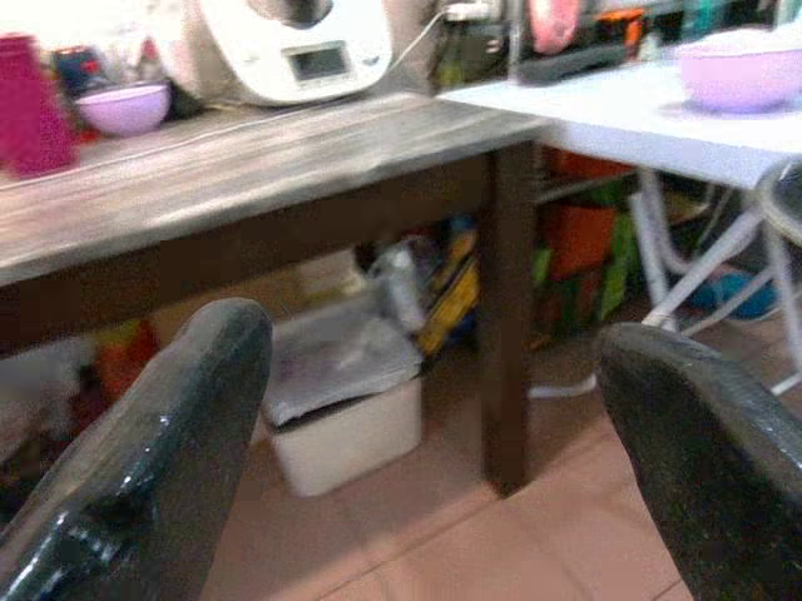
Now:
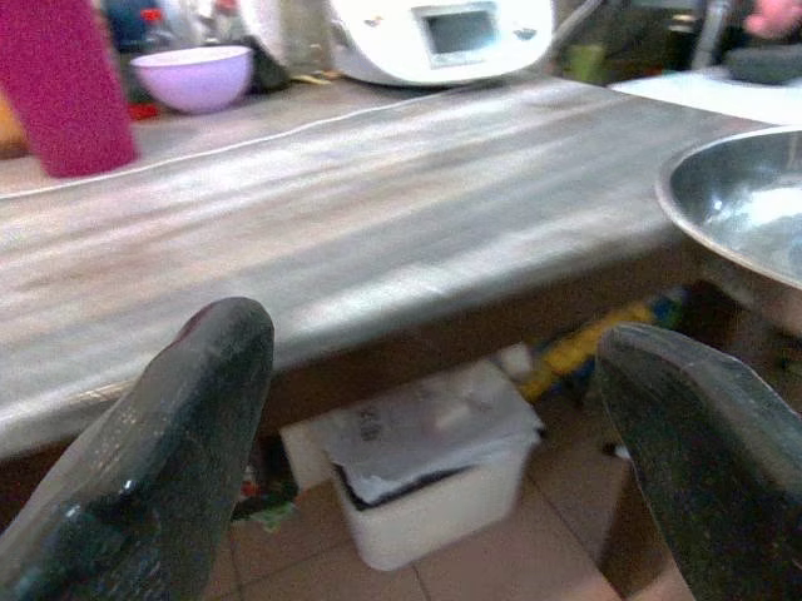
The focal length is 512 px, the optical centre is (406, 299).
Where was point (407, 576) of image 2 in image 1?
[331, 499]
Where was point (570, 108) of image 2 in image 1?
[384, 111]
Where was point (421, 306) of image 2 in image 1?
[225, 211]
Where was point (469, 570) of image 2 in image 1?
[381, 489]
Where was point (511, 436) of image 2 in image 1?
[400, 370]
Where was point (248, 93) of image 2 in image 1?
[168, 119]
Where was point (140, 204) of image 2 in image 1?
[80, 187]
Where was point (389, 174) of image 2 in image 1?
[241, 158]
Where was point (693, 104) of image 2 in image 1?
[466, 102]
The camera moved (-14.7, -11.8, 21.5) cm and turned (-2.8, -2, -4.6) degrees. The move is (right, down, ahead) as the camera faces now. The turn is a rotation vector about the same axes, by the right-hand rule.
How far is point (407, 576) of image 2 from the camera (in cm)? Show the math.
Same point in image 1: (331, 499)
Lens distortion: small
Corrected for the turn = (331, 499) rotated by (2.8, 2, 4.6) degrees = (336, 464)
Disparity in y = 464 - 576 = -112 px
Pixels from centre = 464 - 299 = 165 px
Depth = (focal length × move down - pixels from centre × move ahead) / disparity = (512 × (-11.8) - 165 × 21.5) / (-112) = (-6041.6 - 3547.5) / (-112) = -9589.1 / (-112) = 85.6 cm
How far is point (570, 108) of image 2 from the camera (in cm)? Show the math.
Same point in image 1: (384, 111)
Lens distortion: small
Corrected for the turn = (384, 111) rotated by (2.8, 2, 4.6) degrees = (418, 82)
Disparity in x = 418 - 570 = -152 px
Pixels from centre = 418 - 406 = 12 px
Depth = (focal length × move right - pixels from centre × move ahead) / disparity = (512 × (-14.7) - 12 × 21.5) / (-152) = (-7526.4 - 258) / (-152) = -7784.4 / (-152) = 51.2 cm
